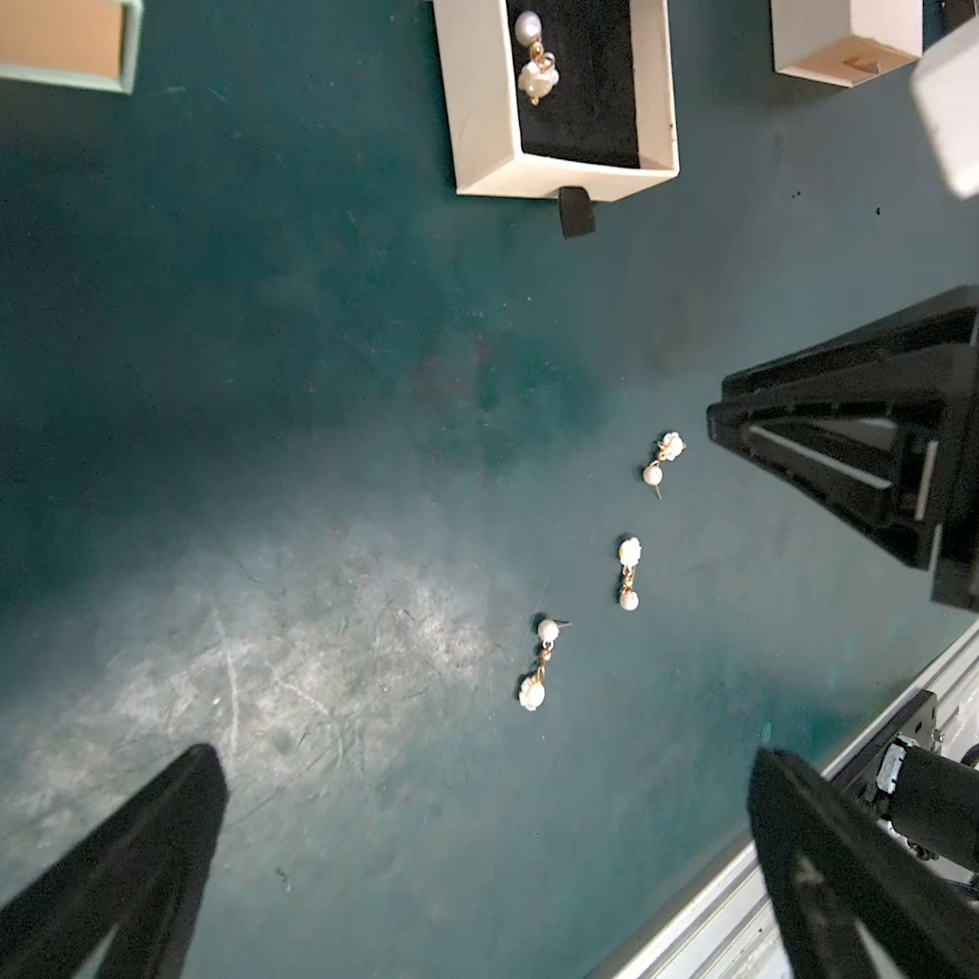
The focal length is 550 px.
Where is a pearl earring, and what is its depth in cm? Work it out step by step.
Pixel: (630, 552)
Endpoints: (629, 538), (629, 610)
Size in the image = 610 - 538 = 72 px
Actual size ~ 3.0 cm
Depth = focal length * actual size / size in the image = 550 * 3.0 / 72 = 22.9 cm
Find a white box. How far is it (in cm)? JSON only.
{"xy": [493, 168], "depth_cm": 15.9}
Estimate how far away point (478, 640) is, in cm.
19.4
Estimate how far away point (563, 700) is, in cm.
22.2
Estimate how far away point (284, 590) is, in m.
0.15
